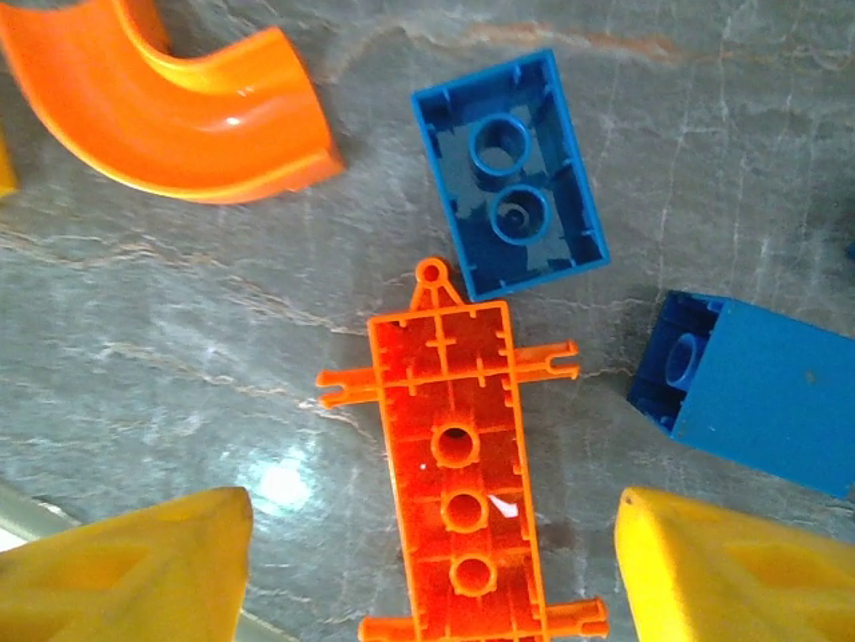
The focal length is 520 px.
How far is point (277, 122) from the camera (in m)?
0.131
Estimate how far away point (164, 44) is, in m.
0.135
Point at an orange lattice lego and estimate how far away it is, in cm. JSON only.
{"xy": [461, 483], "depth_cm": 12.3}
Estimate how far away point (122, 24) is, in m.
0.125
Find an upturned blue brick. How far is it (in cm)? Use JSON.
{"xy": [506, 175], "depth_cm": 11.9}
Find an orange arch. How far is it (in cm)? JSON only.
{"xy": [173, 107], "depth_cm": 12.9}
